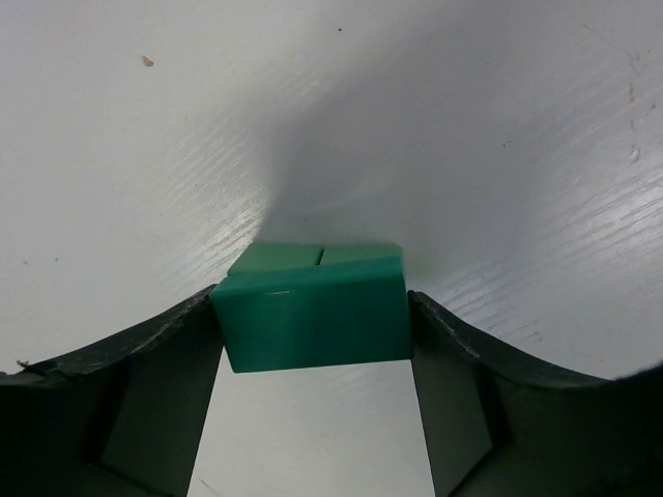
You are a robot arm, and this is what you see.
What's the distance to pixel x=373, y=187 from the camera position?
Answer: 15.3 cm
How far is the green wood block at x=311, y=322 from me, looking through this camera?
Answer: 12.1 cm
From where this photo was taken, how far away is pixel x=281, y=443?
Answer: 20.1 cm
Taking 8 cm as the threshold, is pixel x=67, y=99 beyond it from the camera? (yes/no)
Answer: Yes
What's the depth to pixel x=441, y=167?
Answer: 14.7 cm
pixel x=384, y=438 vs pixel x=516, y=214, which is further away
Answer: Pixel x=384, y=438
